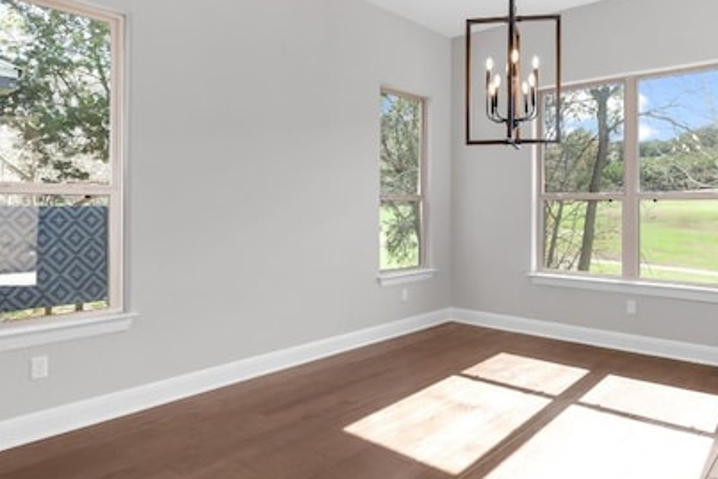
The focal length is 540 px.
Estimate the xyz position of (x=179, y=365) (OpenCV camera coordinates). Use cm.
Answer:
(-112, 80, 376)

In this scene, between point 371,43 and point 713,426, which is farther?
point 371,43

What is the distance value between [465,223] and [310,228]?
6.24ft

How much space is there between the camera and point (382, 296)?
5068 mm

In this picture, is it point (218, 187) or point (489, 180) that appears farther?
point (489, 180)

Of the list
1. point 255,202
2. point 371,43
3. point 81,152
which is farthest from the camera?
point 371,43

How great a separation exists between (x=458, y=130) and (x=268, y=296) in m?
2.77

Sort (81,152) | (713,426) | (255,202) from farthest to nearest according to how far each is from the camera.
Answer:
1. (255,202)
2. (81,152)
3. (713,426)

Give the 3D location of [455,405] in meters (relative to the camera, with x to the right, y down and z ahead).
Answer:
(0.61, 1.03, 3.40)

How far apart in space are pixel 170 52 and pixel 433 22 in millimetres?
2687

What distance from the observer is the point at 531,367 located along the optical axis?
13.3ft

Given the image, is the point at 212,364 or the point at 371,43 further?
the point at 371,43

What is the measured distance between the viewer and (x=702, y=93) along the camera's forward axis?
3.93 meters

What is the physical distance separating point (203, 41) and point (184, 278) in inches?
62.1

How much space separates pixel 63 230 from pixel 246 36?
174cm

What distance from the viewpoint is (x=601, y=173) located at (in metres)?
4.63

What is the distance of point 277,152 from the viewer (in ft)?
13.7

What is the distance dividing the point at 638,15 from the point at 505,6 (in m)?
1.18

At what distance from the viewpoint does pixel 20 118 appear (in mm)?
3188

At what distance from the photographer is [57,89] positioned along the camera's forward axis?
330 cm

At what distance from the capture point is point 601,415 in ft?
10.1

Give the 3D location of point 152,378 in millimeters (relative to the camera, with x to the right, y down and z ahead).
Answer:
(-1243, 844, 3652)

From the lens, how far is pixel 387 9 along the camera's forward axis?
492 cm
